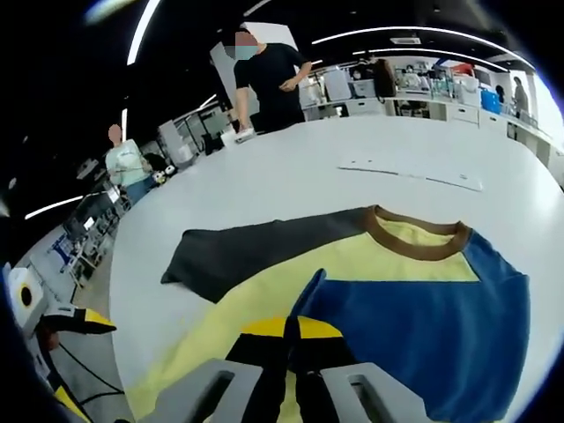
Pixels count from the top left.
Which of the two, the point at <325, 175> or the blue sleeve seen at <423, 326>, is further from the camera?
the point at <325, 175>
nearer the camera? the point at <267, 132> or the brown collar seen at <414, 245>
the brown collar seen at <414, 245>
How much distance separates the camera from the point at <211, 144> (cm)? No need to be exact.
118 cm
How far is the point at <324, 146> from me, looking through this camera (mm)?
503 mm
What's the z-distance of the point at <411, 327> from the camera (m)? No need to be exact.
0.11 m
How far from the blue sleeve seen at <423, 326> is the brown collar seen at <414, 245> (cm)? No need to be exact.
9 cm
